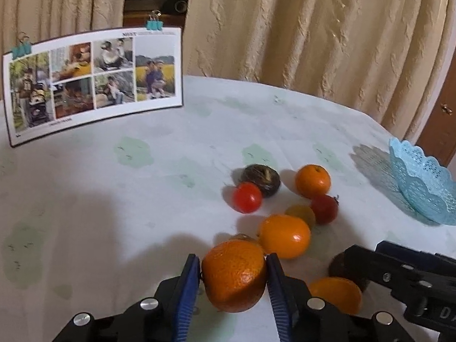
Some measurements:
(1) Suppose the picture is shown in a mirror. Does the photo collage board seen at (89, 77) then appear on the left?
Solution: no
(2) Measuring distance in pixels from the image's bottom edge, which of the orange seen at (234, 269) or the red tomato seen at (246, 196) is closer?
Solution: the orange
